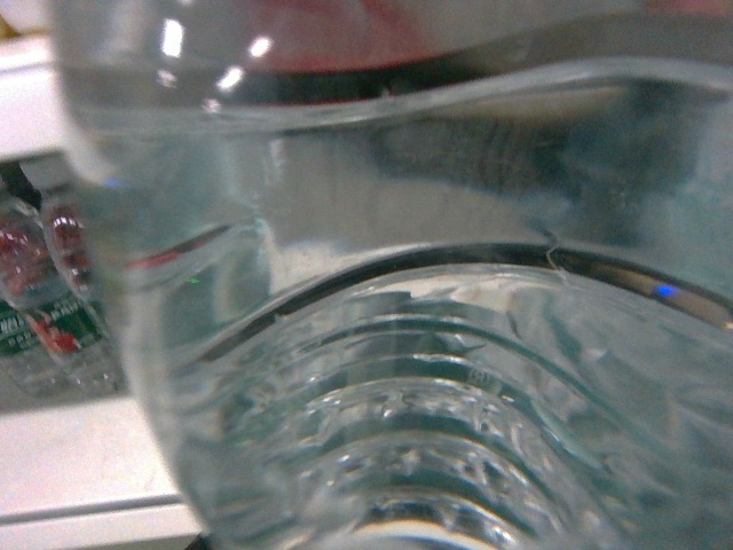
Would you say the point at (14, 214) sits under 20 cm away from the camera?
no
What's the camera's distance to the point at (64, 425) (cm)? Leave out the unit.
41.1
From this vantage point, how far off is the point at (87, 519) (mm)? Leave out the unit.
339
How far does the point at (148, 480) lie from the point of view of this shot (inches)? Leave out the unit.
13.9
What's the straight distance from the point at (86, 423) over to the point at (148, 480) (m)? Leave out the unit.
0.105
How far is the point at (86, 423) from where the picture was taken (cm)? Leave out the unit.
41.0
